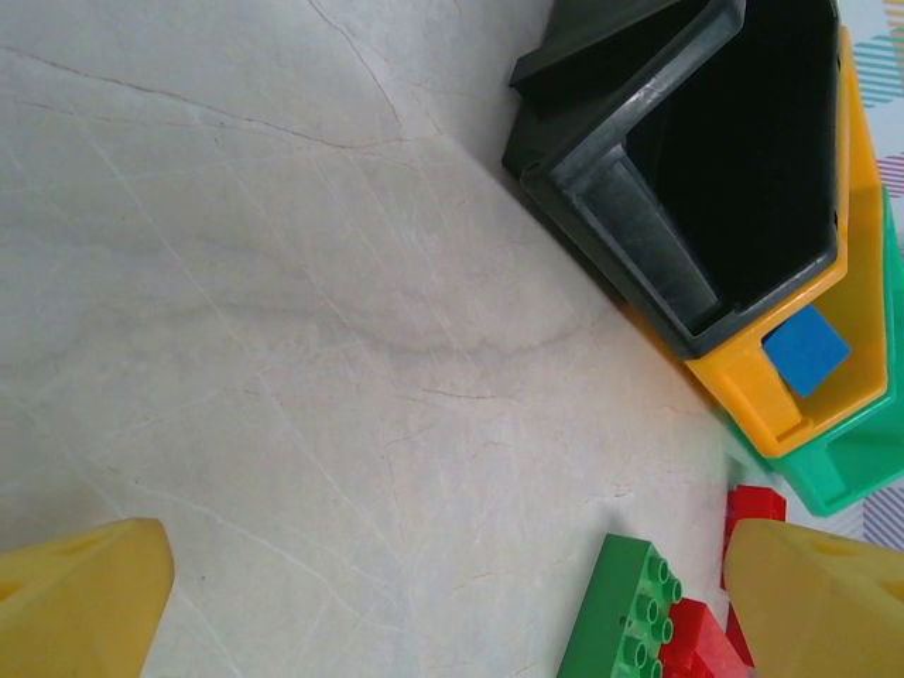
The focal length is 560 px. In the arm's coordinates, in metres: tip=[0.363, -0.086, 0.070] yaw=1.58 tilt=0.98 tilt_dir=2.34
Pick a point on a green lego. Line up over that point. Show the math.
Green lego: at (622, 615)
Going straight down, the gripper lands at: (284, 518)
Offset right in the image ~ 0.131 m
Offset up in the image ~ -0.048 m
Image right, in the arm's axes = (cos(yaw), sin(yaw)) = (cos(1.58), sin(1.58)) = (-0.009, 1.000)
Image up, in the arm's axes = (-sin(yaw), cos(yaw)) = (-1.000, -0.009)
Move = offset right * image right + offset up * image up = 0.131 * (-0.009, 1.000) + (-0.048) * (-1.000, -0.009) = (0.047, 0.131) m
New position = tip + move = (0.363, -0.086) + (0.047, 0.131) = (0.410, 0.045) m
Distance to move = sqrt(0.047**2 + 0.131**2) = 0.139 m
Lined up to begin with (within 0.02 m)? 0.139 >= 0.02, so no
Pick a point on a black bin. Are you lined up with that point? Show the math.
Black bin: at (608, 170)
Going straight down, the gripper lands at: (284, 518)
Offset right in the image ~ 0.075 m
Offset up in the image ~ 0.095 m
Image right, in the arm's axes = (cos(yaw), sin(yaw)) = (cos(1.58), sin(1.58)) = (-0.009, 1.000)
Image up, in the arm's axes = (-sin(yaw), cos(yaw)) = (-1.000, -0.009)
Move = offset right * image right + offset up * image up = 0.075 * (-0.009, 1.000) + 0.095 * (-1.000, -0.009) = (-0.096, 0.074) m
New position = tip + move = (0.363, -0.086) + (-0.096, 0.074) = (0.267, -0.012) m
Distance to move = sqrt((-0.096)**2 + 0.074**2) = 0.121 m
Lined up (within 0.02 m)? 0.121 >= 0.02, so no
